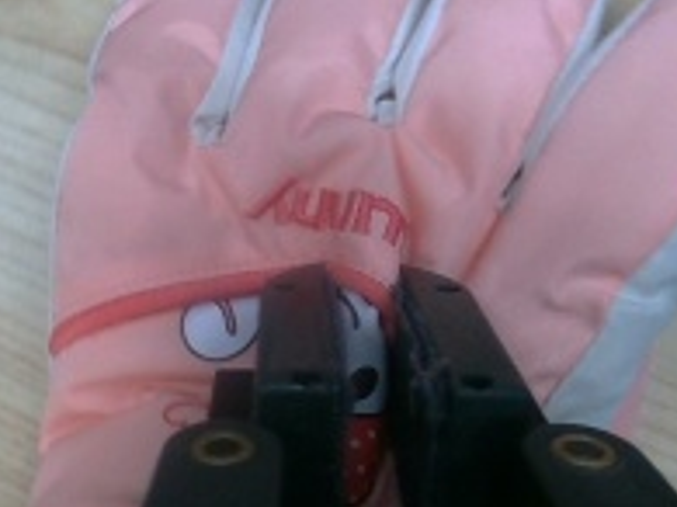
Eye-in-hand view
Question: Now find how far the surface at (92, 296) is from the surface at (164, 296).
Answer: 1.0 centimetres

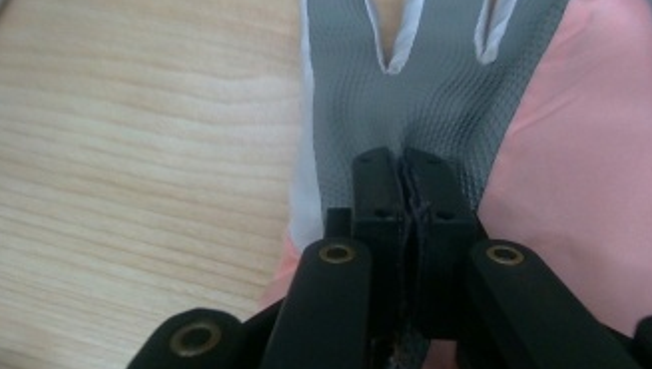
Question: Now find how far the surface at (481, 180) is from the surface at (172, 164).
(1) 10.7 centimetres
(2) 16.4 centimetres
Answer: 1

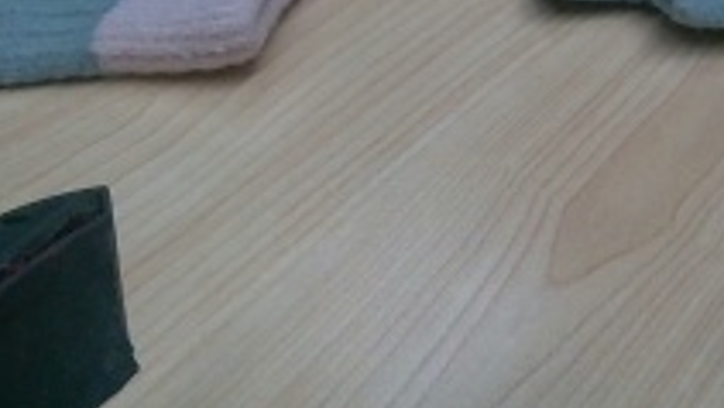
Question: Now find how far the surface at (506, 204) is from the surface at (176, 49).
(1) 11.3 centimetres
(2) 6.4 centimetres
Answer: 1

